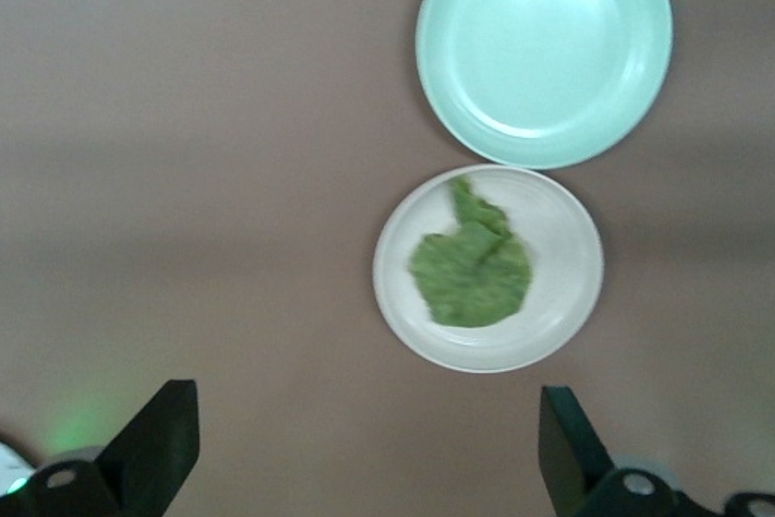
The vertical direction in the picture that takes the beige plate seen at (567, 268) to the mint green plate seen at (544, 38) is up.
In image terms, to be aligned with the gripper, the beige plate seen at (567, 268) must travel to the left.
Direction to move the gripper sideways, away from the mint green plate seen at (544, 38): left.
